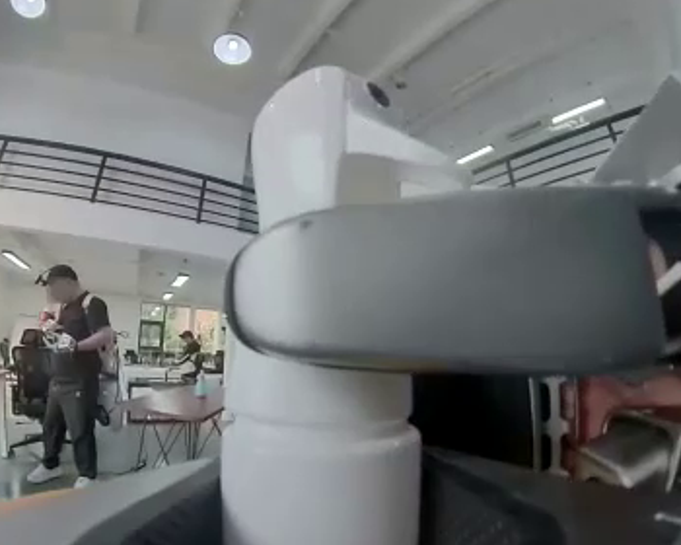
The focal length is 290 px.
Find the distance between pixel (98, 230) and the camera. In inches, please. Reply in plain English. The camera sees pixel (98, 230) at a depth of 163 in.
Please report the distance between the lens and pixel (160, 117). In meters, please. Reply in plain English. Looking through the camera, pixel (160, 117) is about 5.32 m away.
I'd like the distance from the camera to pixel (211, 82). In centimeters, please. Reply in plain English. Along the camera's viewing axis, pixel (211, 82) is 603 cm out.
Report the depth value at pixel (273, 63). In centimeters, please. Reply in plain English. Pixel (273, 63) is at a depth of 652 cm.
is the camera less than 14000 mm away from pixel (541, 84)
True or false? True.
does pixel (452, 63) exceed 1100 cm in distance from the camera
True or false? False.
